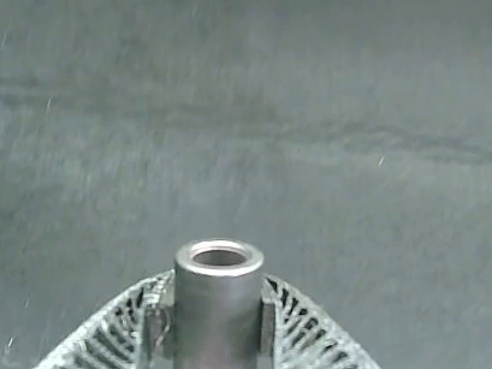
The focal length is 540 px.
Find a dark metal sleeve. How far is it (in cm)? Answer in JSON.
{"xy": [218, 343], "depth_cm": 11.8}
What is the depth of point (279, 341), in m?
0.108
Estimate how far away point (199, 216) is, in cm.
26.5
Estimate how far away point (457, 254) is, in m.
0.302
